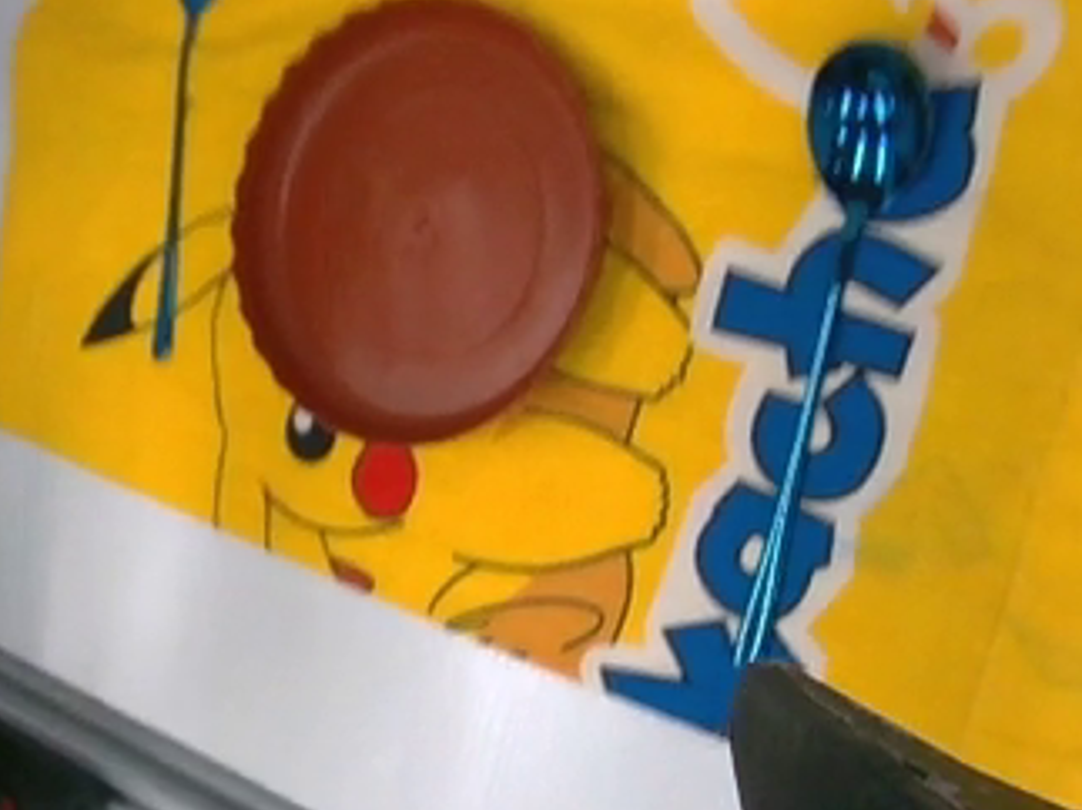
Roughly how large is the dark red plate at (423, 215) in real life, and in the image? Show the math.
Physical size ≈ 17.5 cm
Edge pixels: (325, 424), (512, 13)
Size in pixels = √((512 - 325)² + (424 - 13)²) = 452 px
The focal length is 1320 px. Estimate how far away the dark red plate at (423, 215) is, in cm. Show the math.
Depth = focal length × physical size / size in pixels = 1320 × 17.5 / 452 = 51.1 cm
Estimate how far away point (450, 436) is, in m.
0.503
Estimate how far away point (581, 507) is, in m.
0.491
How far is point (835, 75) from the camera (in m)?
0.407
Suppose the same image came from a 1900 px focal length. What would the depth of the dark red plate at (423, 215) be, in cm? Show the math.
Depth = focal length × physical size / size in pixels = 1900 × 17.5 / 452 = 73.6 cm
